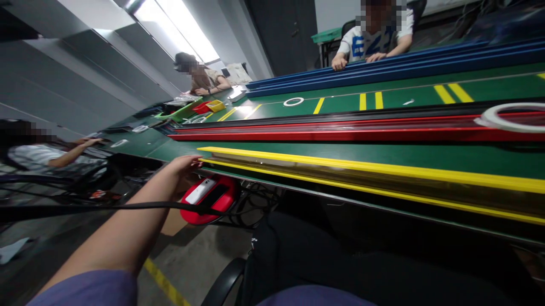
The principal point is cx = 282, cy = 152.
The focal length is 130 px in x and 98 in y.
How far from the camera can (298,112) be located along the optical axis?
0.701m

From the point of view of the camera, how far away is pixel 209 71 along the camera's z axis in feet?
4.634

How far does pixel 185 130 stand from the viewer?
778 millimetres

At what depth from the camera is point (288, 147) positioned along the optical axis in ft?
1.426

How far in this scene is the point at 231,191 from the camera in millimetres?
610

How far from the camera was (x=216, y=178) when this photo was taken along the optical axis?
668 mm

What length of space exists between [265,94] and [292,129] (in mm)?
640

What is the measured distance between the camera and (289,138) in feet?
1.466

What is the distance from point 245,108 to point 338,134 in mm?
723

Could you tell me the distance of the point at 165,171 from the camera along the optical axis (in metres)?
0.369

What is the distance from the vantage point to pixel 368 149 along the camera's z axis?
13.33 inches

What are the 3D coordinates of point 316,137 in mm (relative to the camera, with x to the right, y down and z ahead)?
(105, -61, 408)

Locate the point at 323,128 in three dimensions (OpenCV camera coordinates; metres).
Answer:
(0.137, -0.103, 0.431)

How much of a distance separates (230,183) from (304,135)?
46.9 centimetres

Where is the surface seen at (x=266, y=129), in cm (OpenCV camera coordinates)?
(-6.2, -11.9, 51.9)

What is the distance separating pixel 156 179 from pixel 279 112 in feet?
2.047
